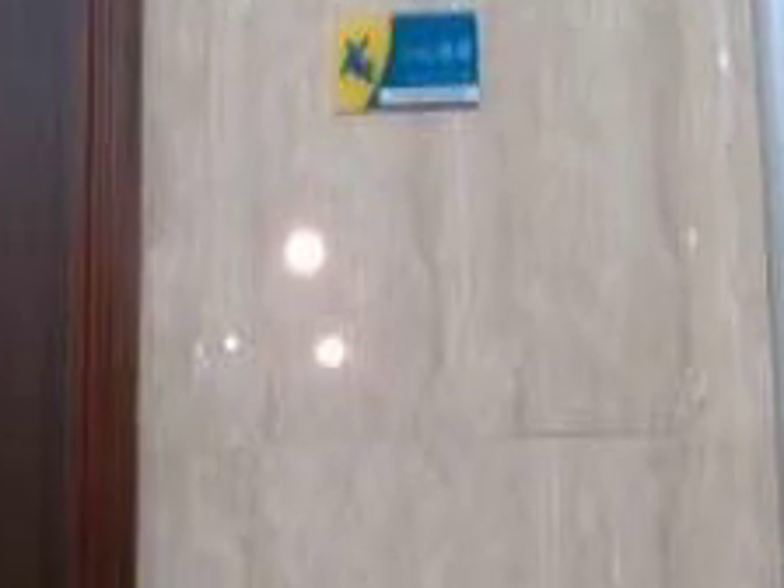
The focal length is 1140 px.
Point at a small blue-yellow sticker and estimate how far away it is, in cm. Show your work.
Position in the image: (390, 57)
Edges: (335, 66), (478, 58)
Size in the image = √((478 − 335)² + (66 − 58)²) = 143 px
Actual size ≈ 11.6 cm
Distance = focal length × actual size / size in the image = 1140 × 11.6 / 143 = 92.5 cm
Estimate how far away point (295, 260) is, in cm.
90.0
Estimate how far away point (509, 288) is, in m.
0.895
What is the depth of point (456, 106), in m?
0.914
